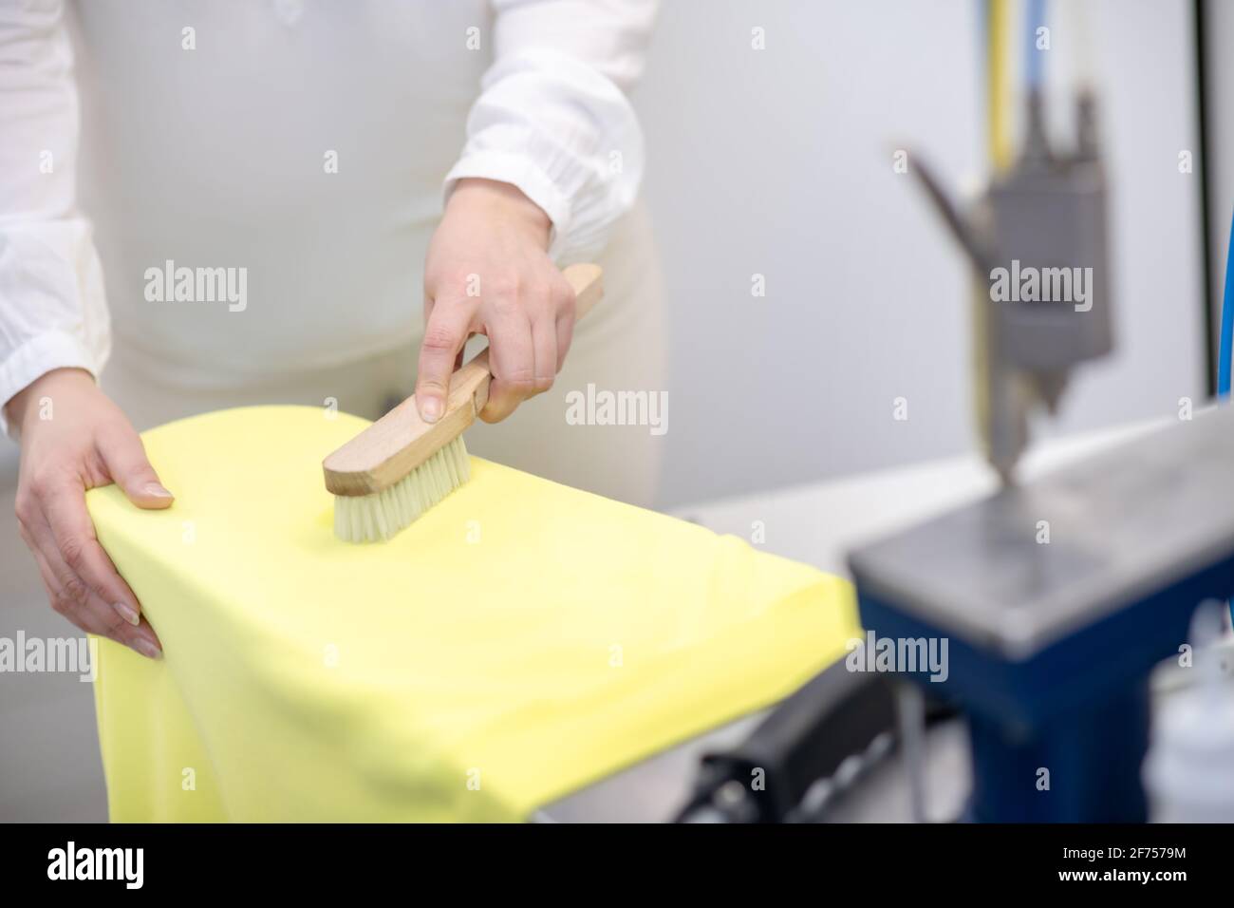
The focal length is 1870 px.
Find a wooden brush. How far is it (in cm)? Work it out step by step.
Position in the image: (420, 447)
Endpoints: (336, 529), (597, 270)
Size in the image = sqrt((597 - 336)^2 + (529 - 270)^2) = 368 px
Real size: about 21.0 cm
Depth = focal length * real size / size in the image = 1870 * 21.0 / 368 = 106.7 cm
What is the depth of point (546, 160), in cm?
129.9
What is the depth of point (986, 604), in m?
0.73
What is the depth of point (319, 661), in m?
0.92
